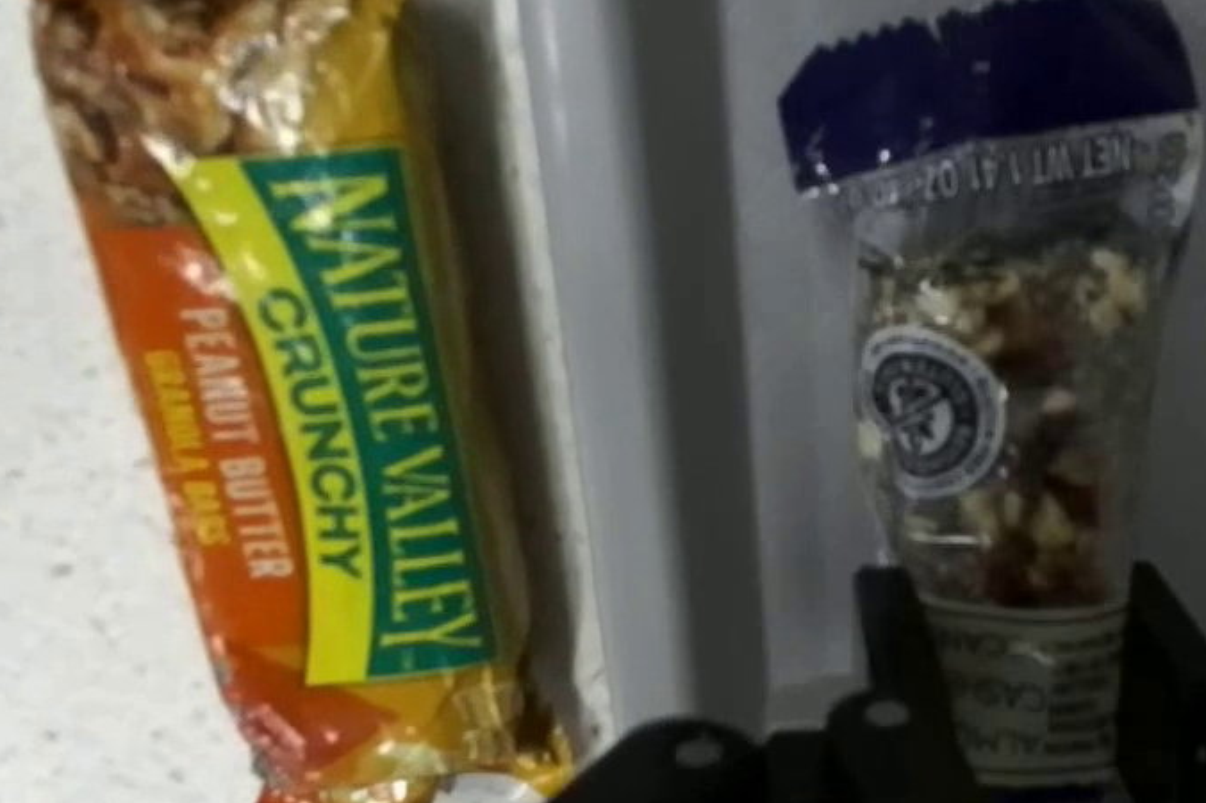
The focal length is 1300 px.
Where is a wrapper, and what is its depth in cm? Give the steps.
Position in the image: (227, 56)
Edge pixels: (134, 382), (468, 313)
Span in pixels = sqrt((468 - 134)**2 + (382 - 313)**2) = 341 px
Actual span ~ 3.9 cm
Depth = focal length * actual span / span in pixels = 1300 * 3.9 / 341 = 14.9 cm
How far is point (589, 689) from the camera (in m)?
0.20
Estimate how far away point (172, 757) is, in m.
0.21
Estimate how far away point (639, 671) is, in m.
0.17
